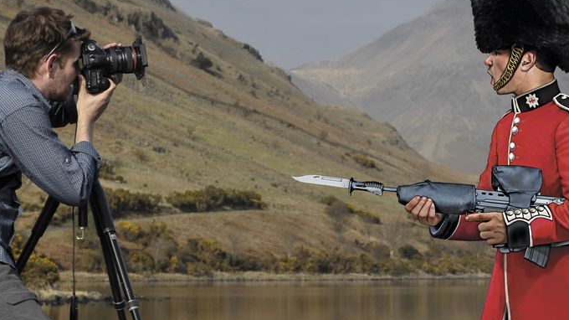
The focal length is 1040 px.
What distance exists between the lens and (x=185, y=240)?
5314cm

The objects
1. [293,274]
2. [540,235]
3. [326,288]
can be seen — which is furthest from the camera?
[293,274]

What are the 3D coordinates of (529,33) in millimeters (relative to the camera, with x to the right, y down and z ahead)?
(1132, -586, 4814)

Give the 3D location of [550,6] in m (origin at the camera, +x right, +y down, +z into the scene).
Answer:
(1.23, -0.71, 4.81)

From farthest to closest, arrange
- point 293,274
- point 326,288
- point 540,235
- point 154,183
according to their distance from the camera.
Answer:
point 154,183, point 293,274, point 326,288, point 540,235

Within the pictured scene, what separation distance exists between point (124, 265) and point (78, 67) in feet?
3.45

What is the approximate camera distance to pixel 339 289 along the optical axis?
41.1 m

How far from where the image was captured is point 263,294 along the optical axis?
116 ft

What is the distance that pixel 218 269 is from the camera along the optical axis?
51.4 m

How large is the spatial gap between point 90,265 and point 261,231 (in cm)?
1589

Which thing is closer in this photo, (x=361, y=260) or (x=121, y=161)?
(x=361, y=260)

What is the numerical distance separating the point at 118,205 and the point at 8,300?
169 ft

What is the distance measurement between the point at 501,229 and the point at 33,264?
3014 centimetres

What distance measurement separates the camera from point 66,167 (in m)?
4.23

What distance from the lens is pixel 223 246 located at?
5392 cm

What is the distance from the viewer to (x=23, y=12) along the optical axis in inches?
178

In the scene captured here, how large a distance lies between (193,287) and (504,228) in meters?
36.2

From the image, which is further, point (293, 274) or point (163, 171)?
point (163, 171)

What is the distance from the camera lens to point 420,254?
64.9 metres

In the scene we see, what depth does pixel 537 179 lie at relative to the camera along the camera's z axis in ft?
14.5

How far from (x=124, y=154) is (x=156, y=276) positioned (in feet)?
81.8

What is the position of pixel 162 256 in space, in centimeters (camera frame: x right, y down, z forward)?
(-574, 456, 4907)

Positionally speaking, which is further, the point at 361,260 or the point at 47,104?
the point at 361,260
